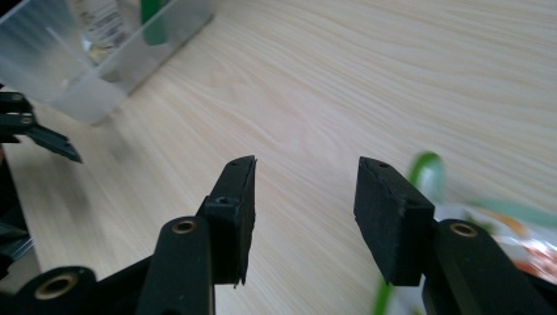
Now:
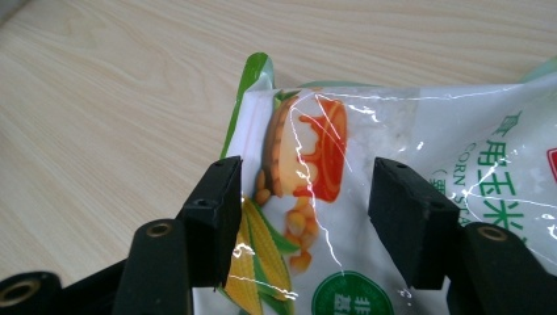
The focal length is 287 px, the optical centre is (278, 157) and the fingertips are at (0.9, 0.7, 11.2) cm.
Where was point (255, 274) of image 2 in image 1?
out of view
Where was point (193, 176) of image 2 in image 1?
[334, 252]
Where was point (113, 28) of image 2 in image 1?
[253, 85]
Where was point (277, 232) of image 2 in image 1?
out of view
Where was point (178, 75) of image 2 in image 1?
[316, 144]
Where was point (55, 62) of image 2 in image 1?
[202, 111]
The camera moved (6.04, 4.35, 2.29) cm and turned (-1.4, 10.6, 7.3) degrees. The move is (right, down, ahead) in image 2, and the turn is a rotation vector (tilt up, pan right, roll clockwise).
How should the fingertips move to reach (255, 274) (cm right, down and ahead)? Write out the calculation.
Match in image 1: out of view, so can't triangulate
Estimated depth ≈ 11.9 cm
Right of the camera = (x - centre x) · depth / focal length = (255 - 278) · 11.9 / 287 = -1.0 cm
Down from the camera = (y - centre y) · depth / focal length = (274 - 157) · 11.9 / 287 = 4.9 cm
Offset = (right, down, depth) - fingertips = (-1.0, 4.9, 11.9) - (0.9, 0.7, 11.2) = (-1.9, 4.2, 0.7) cm
Between the fingers? no
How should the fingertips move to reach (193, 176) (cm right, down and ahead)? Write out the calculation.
Match in image 1: (334, 252)
Lens distortion: small
Corrected for the turn = (334, 252) rotated by (1.4, -10.6, -7.3) degrees = (291, 238)
Shift in x = 291 - 193 = 98 px
Pixels from centre = 291 - 278 = 13 px
Depth = (focal length · move right - pixels from centre · move ahead) / shift = (287 · 6.04 - 13 · 2.29) / 98 = (1733.48 - 29.77) / 98 = 1703.71 / 98 = 17.4 cm
Right of the camera = (x - centre x) · depth / focal length = (193 - 278) · 17.4 / 287 = -5.2 cm
Down from the camera = (y - centre y) · depth / focal length = (176 - 157) · 17.4 / 287 = 1.2 cm
Offset = (right, down, depth) - fingertips = (-5.2, 1.2, 17.4) - (0.9, 0.7, 11.2) = (-6.1, 0.5, 6.2) cm
Between the fingers? no
